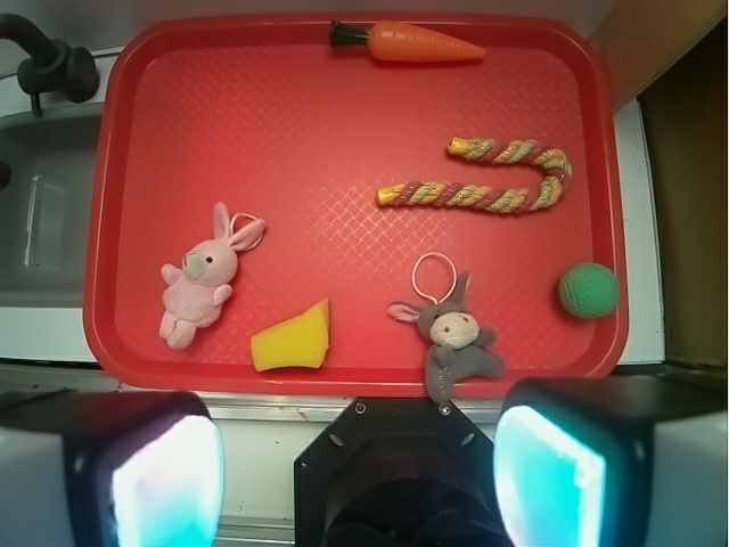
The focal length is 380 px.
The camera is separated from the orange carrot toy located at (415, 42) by 0.286 m.
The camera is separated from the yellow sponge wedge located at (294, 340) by 0.262 m.
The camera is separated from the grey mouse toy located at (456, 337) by 0.243 m.
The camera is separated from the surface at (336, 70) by 0.299 m.
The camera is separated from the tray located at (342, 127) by 0.294 m.
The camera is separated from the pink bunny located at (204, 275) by 0.262 m.
